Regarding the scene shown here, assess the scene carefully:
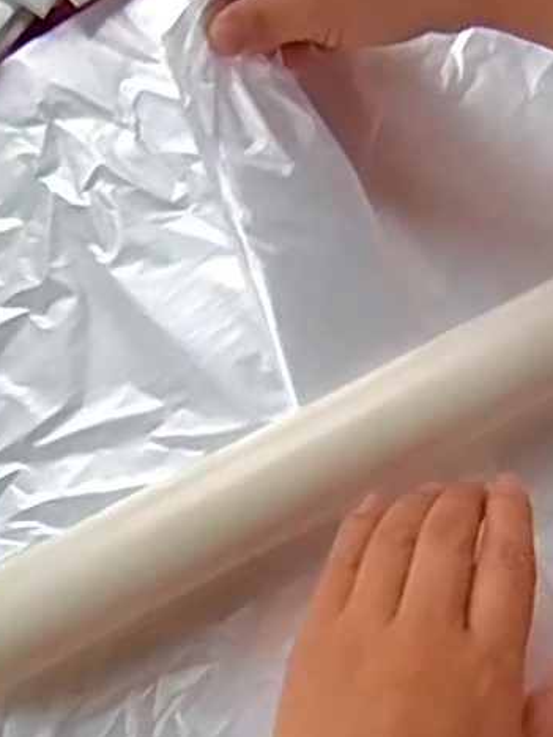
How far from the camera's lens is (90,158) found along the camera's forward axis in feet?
1.274

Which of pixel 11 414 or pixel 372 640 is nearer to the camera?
pixel 372 640

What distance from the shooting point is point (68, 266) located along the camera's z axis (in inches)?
14.90

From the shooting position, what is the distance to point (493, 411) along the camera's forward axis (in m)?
0.330

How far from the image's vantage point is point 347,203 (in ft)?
1.228

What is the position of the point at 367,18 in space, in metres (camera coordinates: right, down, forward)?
(0.031, -0.118, 0.332)

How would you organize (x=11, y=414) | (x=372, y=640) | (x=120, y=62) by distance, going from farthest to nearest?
(x=120, y=62) → (x=11, y=414) → (x=372, y=640)

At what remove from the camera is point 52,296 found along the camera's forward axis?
37.6cm

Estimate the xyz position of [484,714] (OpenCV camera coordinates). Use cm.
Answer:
(5.8, 9.6, 25.5)

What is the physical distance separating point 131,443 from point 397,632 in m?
0.139

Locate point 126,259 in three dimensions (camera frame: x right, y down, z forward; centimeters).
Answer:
(-6.0, -4.3, 38.0)

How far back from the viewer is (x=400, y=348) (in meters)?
0.369

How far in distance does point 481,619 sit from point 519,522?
1.46 inches

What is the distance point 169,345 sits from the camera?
371 mm

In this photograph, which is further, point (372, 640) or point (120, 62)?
point (120, 62)

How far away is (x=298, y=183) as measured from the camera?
368 mm

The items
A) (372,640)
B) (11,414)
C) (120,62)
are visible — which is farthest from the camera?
(120,62)

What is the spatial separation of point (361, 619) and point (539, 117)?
0.760 ft

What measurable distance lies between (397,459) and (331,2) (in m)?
0.158

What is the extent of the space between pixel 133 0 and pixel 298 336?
163 millimetres

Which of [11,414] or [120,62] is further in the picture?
[120,62]

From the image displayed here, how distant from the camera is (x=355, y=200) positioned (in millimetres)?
376

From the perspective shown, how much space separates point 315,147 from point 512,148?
8.5 cm
